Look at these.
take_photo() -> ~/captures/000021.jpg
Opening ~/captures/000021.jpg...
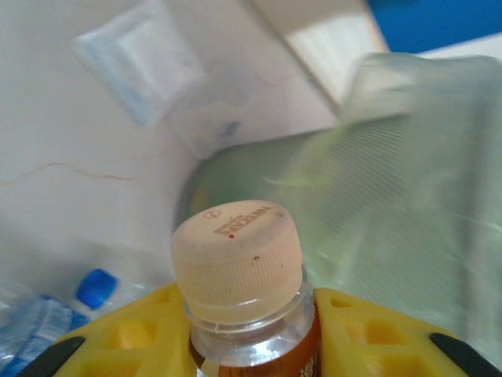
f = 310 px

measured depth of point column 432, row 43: 446 mm.
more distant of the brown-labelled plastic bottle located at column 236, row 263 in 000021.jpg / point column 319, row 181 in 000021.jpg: Point column 319, row 181 in 000021.jpg.
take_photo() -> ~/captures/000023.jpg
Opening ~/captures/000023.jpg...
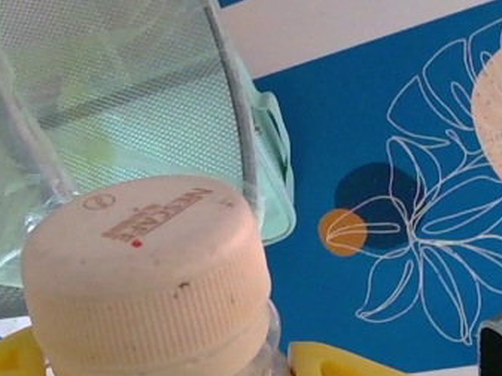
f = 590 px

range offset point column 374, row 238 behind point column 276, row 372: 697 mm.
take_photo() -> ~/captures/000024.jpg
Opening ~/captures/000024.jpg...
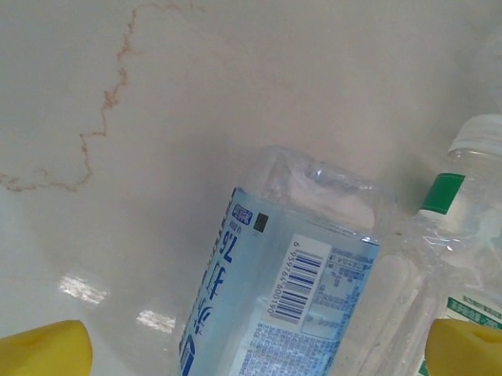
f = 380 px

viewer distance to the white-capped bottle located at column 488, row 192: 160 mm.
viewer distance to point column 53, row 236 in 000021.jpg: 258 mm.
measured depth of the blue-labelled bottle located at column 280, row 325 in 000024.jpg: 125 mm.
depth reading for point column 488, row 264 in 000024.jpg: 152 mm.
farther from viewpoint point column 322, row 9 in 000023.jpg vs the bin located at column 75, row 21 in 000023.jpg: Point column 322, row 9 in 000023.jpg.
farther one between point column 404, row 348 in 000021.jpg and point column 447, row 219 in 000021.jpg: Point column 447, row 219 in 000021.jpg.
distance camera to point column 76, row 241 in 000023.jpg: 67 mm.
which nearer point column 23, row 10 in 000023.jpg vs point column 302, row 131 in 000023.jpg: Point column 23, row 10 in 000023.jpg.
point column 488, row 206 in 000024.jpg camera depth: 160 mm.
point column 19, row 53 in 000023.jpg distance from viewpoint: 401 mm.
